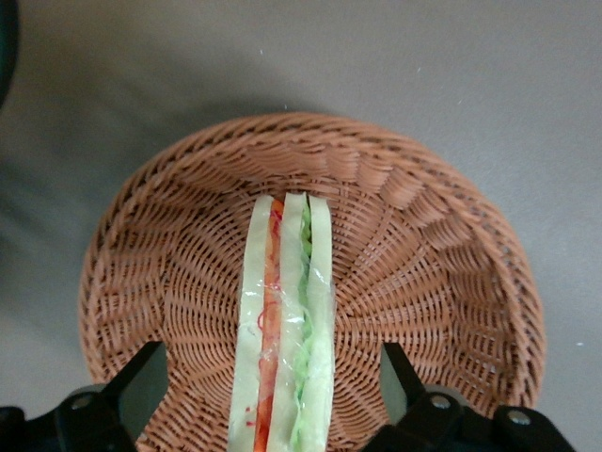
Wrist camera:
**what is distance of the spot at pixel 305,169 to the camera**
about 234 mm

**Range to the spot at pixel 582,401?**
about 270 mm

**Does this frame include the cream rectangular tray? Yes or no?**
no

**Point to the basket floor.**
423,283

